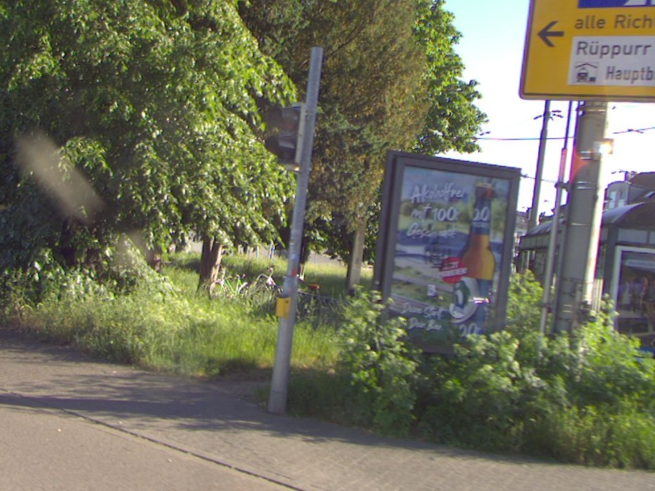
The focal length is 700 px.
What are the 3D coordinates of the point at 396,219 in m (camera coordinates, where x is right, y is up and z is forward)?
(0.66, 0.25, 7.23)

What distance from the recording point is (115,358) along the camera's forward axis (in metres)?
8.12

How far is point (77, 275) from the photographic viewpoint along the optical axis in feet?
31.4

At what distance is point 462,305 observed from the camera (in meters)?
7.47

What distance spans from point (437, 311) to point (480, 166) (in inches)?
58.0

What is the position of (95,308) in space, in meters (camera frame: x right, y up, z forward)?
(-3.09, -0.81, 9.04)

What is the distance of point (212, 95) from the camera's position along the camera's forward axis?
9.05 metres

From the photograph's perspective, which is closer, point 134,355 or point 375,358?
point 375,358

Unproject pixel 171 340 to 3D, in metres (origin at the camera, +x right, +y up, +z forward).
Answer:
(-1.94, -1.13, 8.52)

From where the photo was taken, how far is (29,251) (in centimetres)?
969

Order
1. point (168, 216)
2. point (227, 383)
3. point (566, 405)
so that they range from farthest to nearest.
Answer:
point (168, 216) → point (227, 383) → point (566, 405)

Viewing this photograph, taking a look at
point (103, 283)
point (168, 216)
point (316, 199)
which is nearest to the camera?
point (168, 216)

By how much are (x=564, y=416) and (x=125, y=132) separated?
249 inches

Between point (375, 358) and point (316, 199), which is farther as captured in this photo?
point (316, 199)

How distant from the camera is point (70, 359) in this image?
7874 millimetres

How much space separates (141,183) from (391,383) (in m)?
4.16

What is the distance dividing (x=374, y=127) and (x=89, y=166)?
8.00 metres

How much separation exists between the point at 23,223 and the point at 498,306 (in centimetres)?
683

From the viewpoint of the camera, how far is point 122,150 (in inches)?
371

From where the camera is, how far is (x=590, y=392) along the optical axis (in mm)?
7293

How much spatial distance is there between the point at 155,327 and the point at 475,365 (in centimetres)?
392

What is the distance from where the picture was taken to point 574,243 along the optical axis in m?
7.78

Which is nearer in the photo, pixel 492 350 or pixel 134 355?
pixel 492 350
